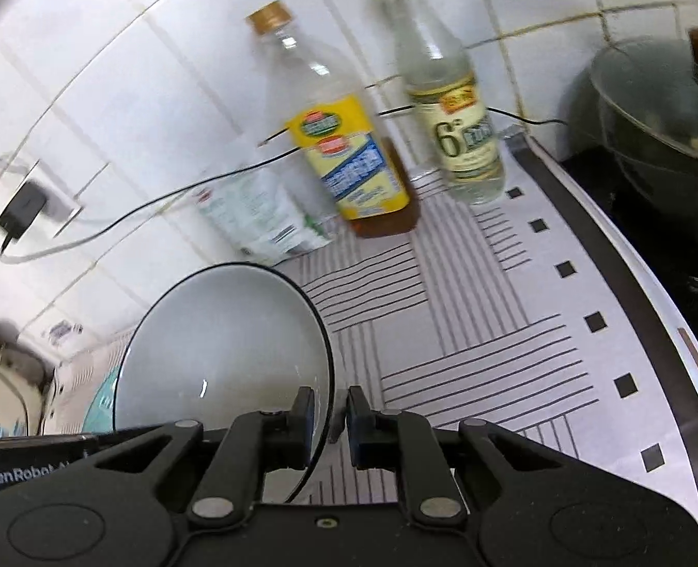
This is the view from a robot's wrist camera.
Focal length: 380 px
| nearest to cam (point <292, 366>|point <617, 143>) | point <292, 366> |
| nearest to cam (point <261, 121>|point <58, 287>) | point <261, 121> |
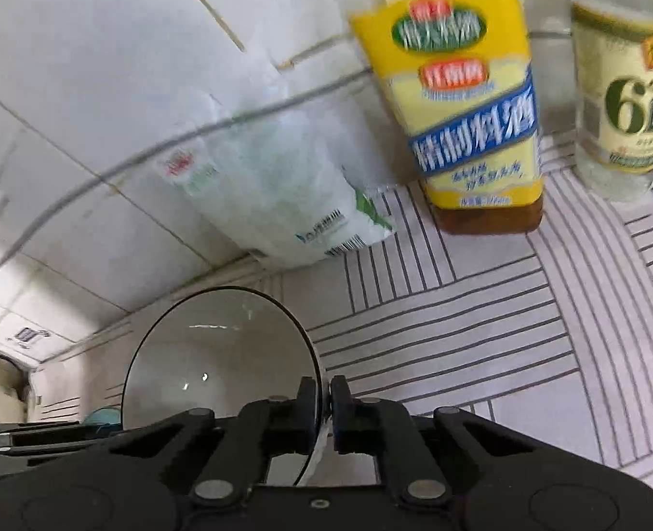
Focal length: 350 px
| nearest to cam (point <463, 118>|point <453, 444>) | point <453, 444> |
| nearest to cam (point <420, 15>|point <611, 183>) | point <420, 15> |
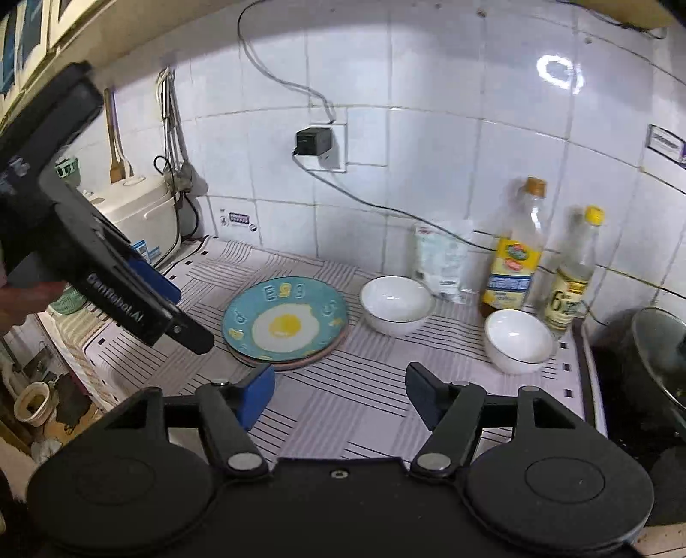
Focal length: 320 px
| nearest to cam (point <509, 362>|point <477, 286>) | point <509, 362> |
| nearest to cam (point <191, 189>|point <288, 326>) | point <288, 326> |
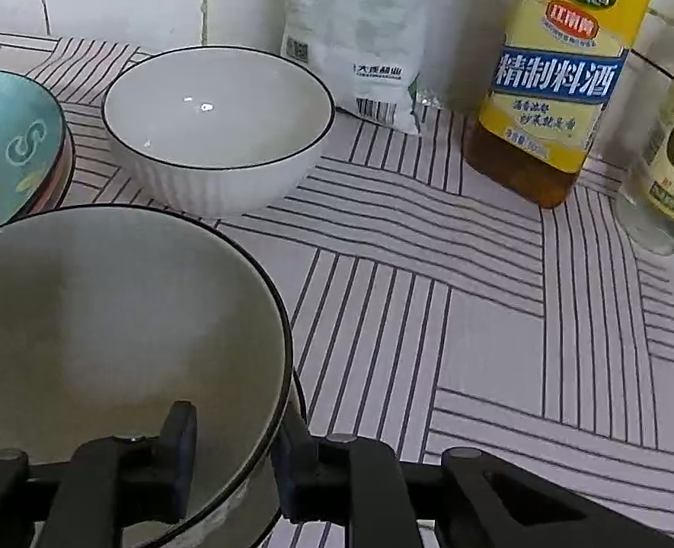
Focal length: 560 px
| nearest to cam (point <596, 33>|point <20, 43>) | point <596, 33> |
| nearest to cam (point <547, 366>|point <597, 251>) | point <547, 366> |
